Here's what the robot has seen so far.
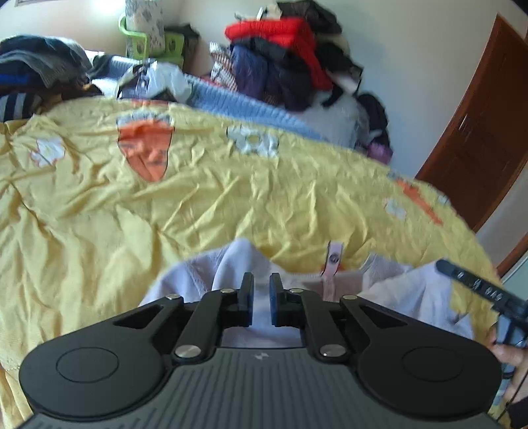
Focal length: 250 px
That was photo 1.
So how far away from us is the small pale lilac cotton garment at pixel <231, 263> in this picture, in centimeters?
18.8
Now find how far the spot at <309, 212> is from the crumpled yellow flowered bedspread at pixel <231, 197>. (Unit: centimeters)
10.4
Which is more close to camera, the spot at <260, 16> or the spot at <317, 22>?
spot at <317, 22>
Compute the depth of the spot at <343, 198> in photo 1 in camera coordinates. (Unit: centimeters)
37.3
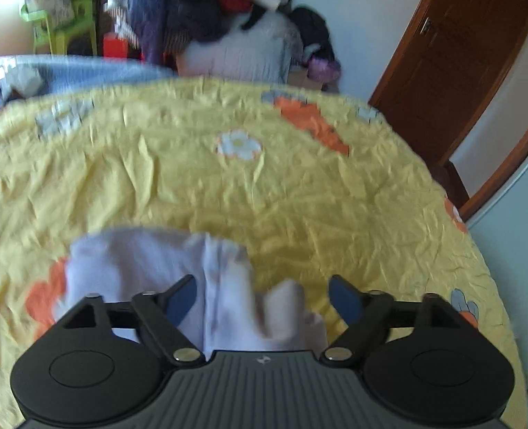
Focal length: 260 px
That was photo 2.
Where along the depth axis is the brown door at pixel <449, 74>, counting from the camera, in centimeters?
129.7
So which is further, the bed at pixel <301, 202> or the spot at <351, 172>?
spot at <351, 172>
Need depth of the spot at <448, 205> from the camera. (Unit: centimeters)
38.7
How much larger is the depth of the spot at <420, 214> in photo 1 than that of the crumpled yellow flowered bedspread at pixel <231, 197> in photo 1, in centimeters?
17.7
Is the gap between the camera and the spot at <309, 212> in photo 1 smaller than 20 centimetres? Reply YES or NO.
NO
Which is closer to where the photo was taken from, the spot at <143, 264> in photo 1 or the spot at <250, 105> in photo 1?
spot at <143, 264> in photo 1
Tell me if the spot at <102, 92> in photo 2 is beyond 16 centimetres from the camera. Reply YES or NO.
YES
